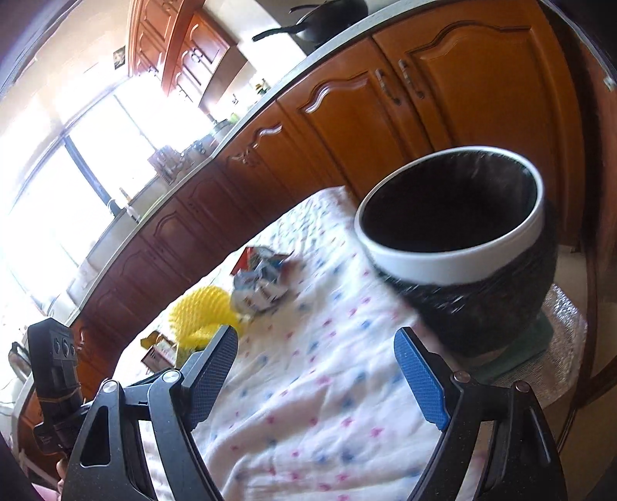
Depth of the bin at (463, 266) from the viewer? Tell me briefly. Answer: That's 14.3 centimetres.
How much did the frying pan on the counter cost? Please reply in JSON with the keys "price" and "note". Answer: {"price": null, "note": "The photo doesn't show what the pan cost, so I can't tell."}
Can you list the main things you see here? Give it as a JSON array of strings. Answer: ["wooden cabinets", "countertop", "black pan", "window", "bin with a black liner", "white cloth with pink and blue spots", "yellow bumpy item", "crumpled shiny packaging", "black gripper jaws"]
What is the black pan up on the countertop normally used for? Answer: It is normally used for frying or cooking food on a stove.
